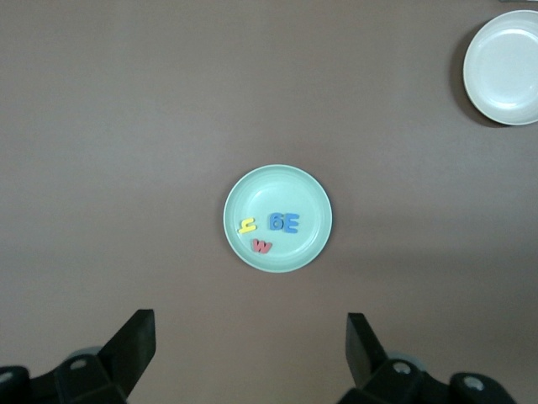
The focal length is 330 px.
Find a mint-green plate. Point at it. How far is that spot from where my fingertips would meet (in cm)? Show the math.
Where the fingertips would meet: at (251, 328), depth ≈ 16.4 cm
Mint-green plate: at (277, 188), depth ≈ 61.8 cm
Ahead = object depth - fingertip depth = 61.8 - 16.4 = 45.4 cm
Right of the fingertips ≈ 2.2 cm
Down from the fingertips ≈ -9.3 cm
Total distance = sqrt(ahead^2 + right^2 + down^2) = sqrt(45.4^2 + 2.2^2 + (-9.3)^2) = 46.4 cm
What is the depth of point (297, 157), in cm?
61.8
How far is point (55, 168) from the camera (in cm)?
62.0
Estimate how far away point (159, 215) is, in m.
0.627
